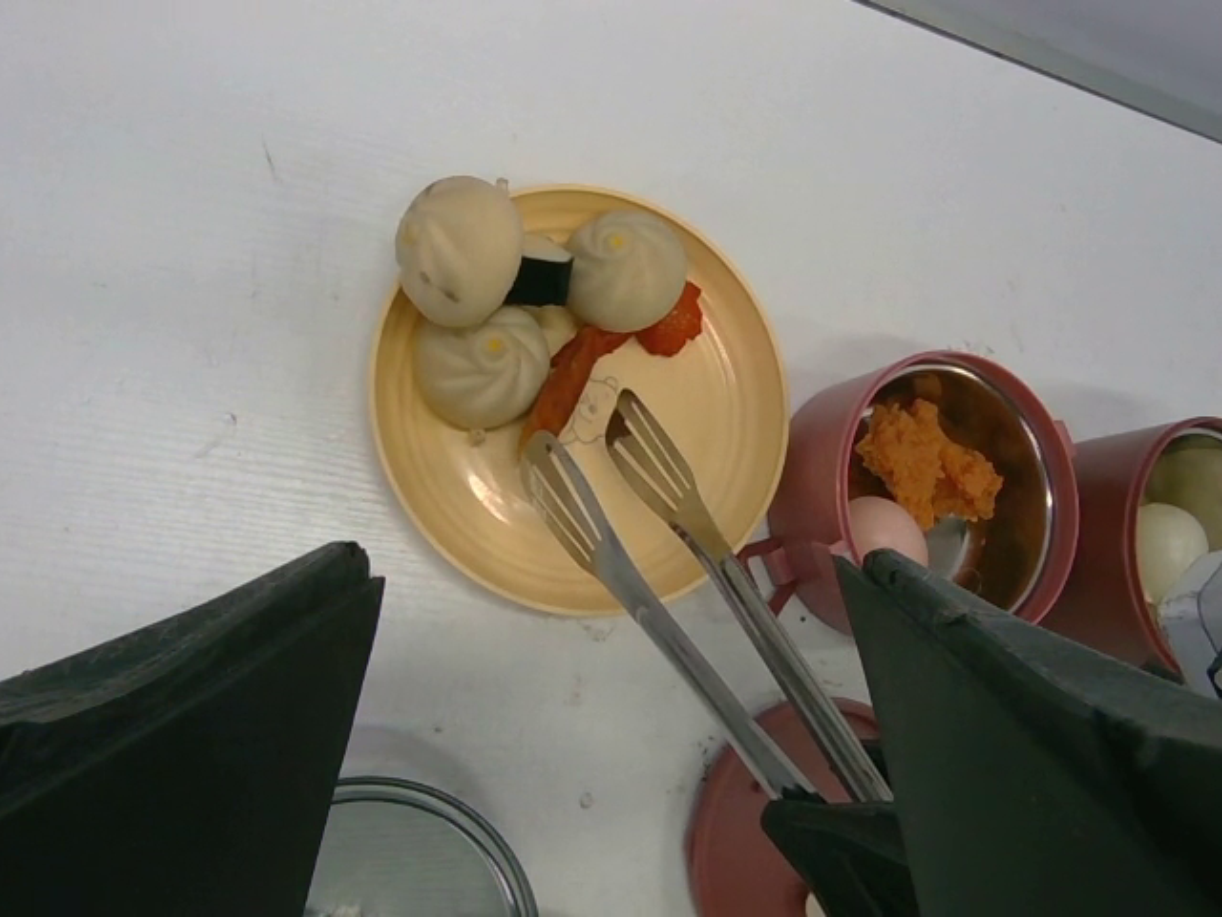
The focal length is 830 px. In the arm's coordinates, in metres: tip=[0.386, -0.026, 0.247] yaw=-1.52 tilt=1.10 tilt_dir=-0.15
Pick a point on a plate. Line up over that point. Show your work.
Plate: pixel (709, 390)
Where the gripper would land: (435, 592)
Error right in the picture ~ 0.130 m
Error up in the picture ~ 0.105 m
Picture right, in the arm's axes = (cos(yaw), sin(yaw)) = (cos(-1.52), sin(-1.52)) = (0.051, -0.999)
Picture up, in the arm's axes = (-sin(yaw), cos(yaw)) = (0.999, 0.051)
Move = error right * picture right + error up * picture up = 0.130 * (0.051, -0.999) + 0.105 * (0.999, 0.051) = (0.112, -0.125) m
Goal = tip + move = (0.386, -0.026) + (0.112, -0.125) = (0.498, -0.151) m
Distance to move = sqrt(0.112**2 + (-0.125)**2) = 0.168 m
Lined up before moving (within 0.02 m)? 0.168 >= 0.02, so no
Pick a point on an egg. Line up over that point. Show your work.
Egg: pixel (884, 526)
Where the gripper would land: (435, 592)
Error right in the picture ~ 0.208 m
Error up in the picture ~ 0.035 m
Picture right, in the arm's axes = (cos(yaw), sin(yaw)) = (cos(-1.52), sin(-1.52)) = (0.051, -0.999)
Picture up, in the arm's axes = (-sin(yaw), cos(yaw)) = (0.999, 0.051)
Move = error right * picture right + error up * picture up = 0.208 * (0.051, -0.999) + 0.035 * (0.999, 0.051) = (0.046, -0.206) m
Goal = tip + move = (0.386, -0.026) + (0.046, -0.206) = (0.432, -0.232) m
Distance to move = sqrt(0.046**2 + (-0.206)**2) = 0.211 m
Lined up before moving (within 0.02 m)? 0.211 >= 0.02, so no
